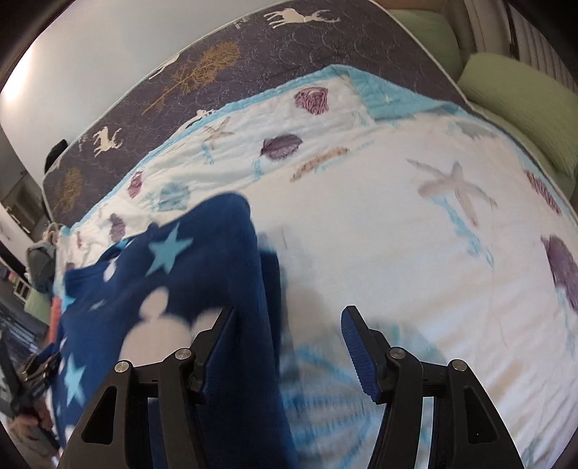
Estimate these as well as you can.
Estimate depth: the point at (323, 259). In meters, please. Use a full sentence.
In camera coordinates, the point at (323, 259) has a depth of 0.172m.
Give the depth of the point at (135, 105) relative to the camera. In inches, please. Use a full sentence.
The z-distance from the camera to the point at (135, 105) is 23.6in.
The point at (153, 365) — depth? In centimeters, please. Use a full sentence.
The depth of the point at (153, 365) is 6.9cm.
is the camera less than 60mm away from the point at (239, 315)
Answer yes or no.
no
